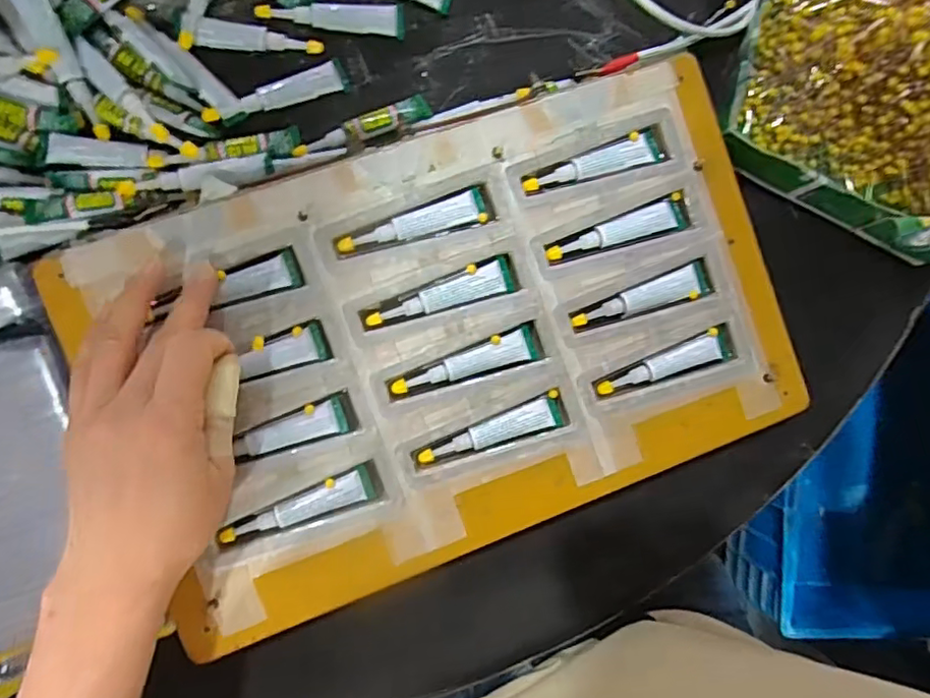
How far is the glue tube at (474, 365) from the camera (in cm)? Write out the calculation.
Opposite edges: (388, 386), (539, 341)
True size ~ 8.9 cm
Apparent size = sqrt((539 - 388)**2 + (386 - 341)**2) = 158 px
Focal length ~ 610 px
Depth = focal length * true size / apparent size = 610 * 8.9 / 158 = 34.4 cm
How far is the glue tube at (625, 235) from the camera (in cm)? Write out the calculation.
Opposite edges: (545, 250), (684, 210)
True size ~ 8.6 cm
Apparent size = sqrt((684 - 545)**2 + (250 - 210)**2) = 145 px
Depth = focal length * true size / apparent size = 610 * 8.6 / 145 = 36.2 cm
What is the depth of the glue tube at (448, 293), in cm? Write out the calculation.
Opposite edges: (360, 314), (512, 271)
True size ~ 9.0 cm
Apparent size = sqrt((512 - 360)**2 + (314 - 271)**2) = 158 px
Depth = focal length * true size / apparent size = 610 * 9.0 / 158 = 34.7 cm
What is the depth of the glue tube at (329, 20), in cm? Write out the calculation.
Opposite edges: (257, 17), (404, 22)
True size ~ 8.8 cm
Apparent size = sqrt((404 - 257)**2 + (22 - 17)**2) = 147 px
Depth = focal length * true size / apparent size = 610 * 8.8 / 147 = 36.5 cm
